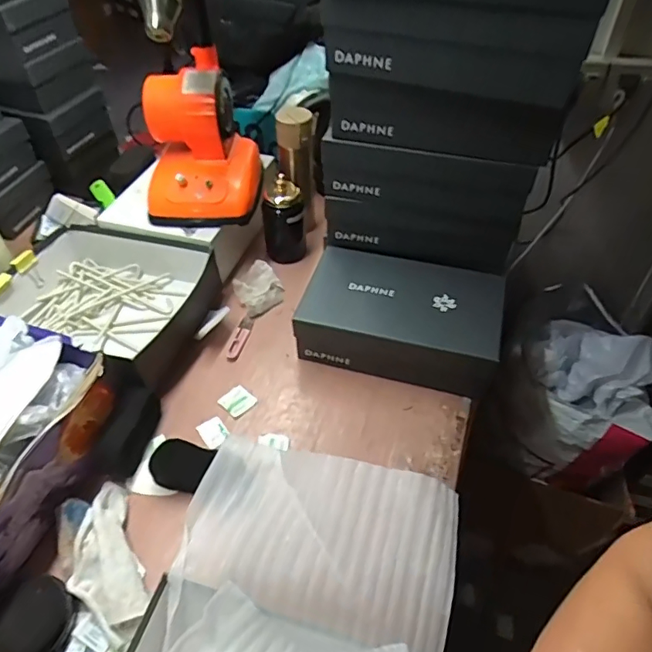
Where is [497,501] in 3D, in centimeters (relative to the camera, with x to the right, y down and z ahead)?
(35.3, 36.0, 106.6)

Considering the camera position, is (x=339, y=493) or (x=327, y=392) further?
(x=327, y=392)

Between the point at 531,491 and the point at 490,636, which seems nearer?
the point at 531,491

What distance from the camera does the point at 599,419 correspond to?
0.852 m

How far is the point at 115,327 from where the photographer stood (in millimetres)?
866

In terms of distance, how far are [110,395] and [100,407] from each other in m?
0.020

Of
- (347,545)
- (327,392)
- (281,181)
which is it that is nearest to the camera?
(347,545)

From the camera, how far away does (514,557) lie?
1.132m

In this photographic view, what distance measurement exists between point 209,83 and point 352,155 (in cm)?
26.6

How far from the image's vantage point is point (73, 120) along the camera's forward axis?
1.050 meters

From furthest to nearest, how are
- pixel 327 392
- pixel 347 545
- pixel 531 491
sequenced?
1. pixel 531 491
2. pixel 327 392
3. pixel 347 545

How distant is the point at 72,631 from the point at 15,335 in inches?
14.01

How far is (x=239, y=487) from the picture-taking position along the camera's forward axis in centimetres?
58.6

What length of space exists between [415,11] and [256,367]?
522 millimetres

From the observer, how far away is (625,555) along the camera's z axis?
353mm

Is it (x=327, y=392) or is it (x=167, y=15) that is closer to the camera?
(x=167, y=15)

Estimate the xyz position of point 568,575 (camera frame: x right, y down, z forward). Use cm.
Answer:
(51.1, 52.8, 109.7)

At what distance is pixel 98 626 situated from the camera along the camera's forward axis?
0.571 meters

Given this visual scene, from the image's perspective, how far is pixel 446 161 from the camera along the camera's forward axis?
2.360ft

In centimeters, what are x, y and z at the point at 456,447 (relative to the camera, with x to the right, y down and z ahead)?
(18.3, 17.0, 72.7)

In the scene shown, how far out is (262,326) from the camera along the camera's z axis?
0.879m

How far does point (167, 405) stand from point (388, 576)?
1.394 ft

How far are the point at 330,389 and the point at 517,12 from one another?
52.6 centimetres
